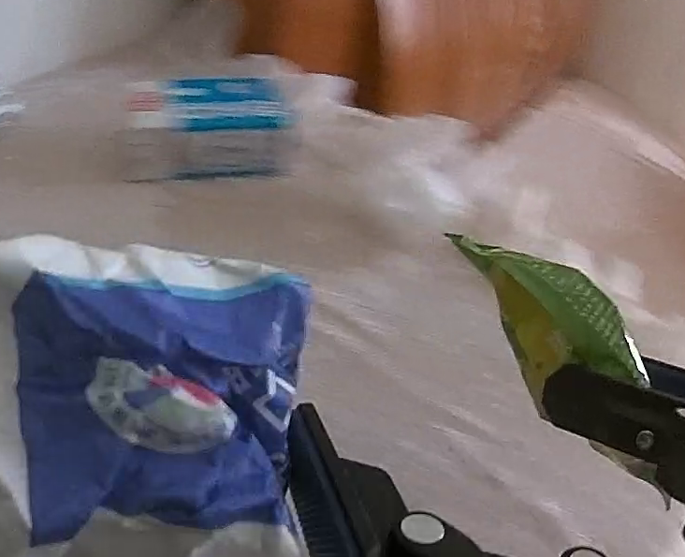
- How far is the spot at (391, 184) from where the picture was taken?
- Around 35.9 cm.
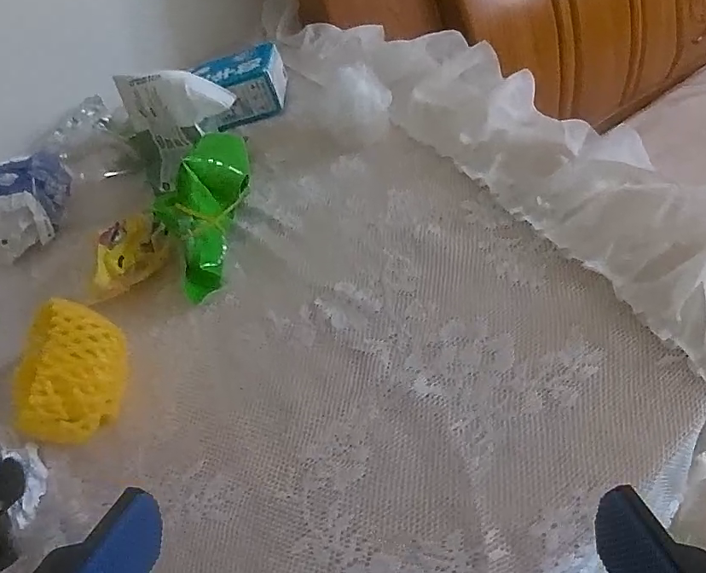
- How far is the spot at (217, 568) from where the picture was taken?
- Around 20.2 cm.
